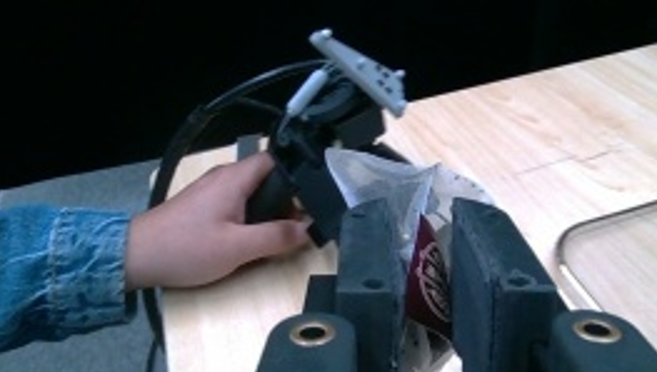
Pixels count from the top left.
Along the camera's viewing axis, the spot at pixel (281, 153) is 34.2 centimetres out.
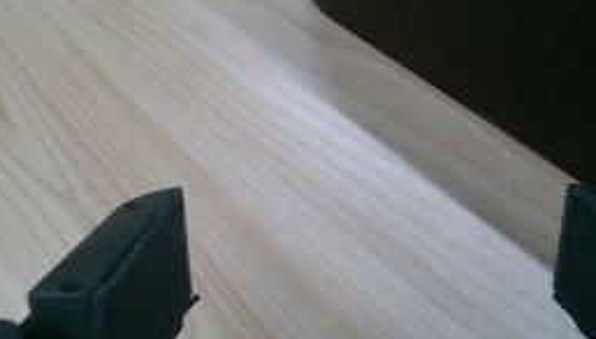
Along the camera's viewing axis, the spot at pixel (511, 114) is 15.8 centimetres out.
